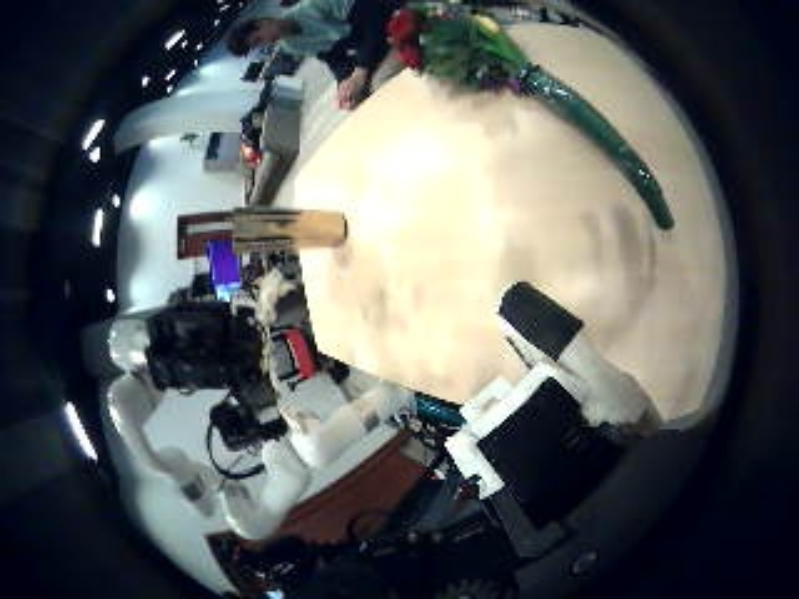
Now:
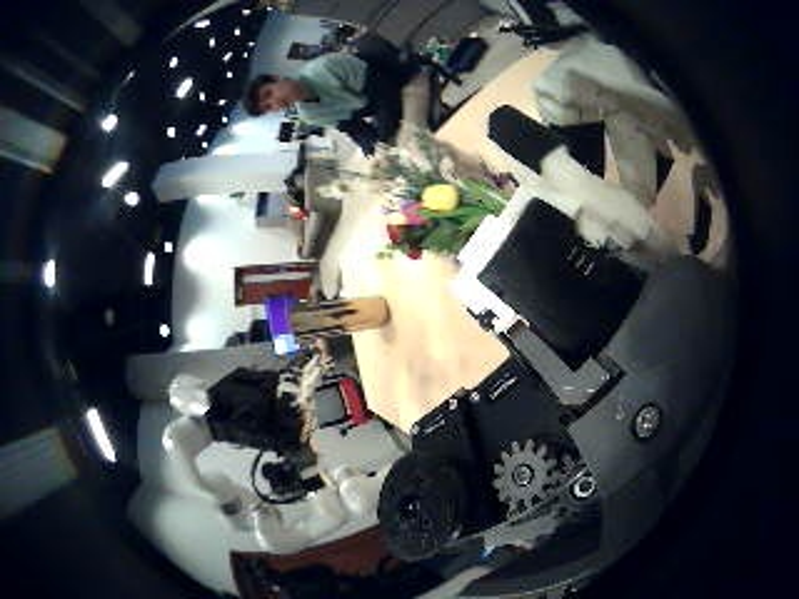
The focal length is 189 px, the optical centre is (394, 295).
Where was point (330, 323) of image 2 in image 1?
[276, 232]
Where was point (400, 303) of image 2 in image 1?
[360, 215]
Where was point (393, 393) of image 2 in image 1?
[346, 330]
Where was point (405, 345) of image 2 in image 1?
[363, 269]
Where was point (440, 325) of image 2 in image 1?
[407, 236]
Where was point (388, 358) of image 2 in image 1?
[341, 289]
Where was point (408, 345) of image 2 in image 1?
[366, 268]
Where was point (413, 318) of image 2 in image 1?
[374, 234]
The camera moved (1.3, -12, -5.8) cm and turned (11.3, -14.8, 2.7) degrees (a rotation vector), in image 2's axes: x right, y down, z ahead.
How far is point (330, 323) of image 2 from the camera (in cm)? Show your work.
Match in image 1: (276, 232)
Lens distortion: too large to triangulate
Depth by eye ≈ 49.1 cm
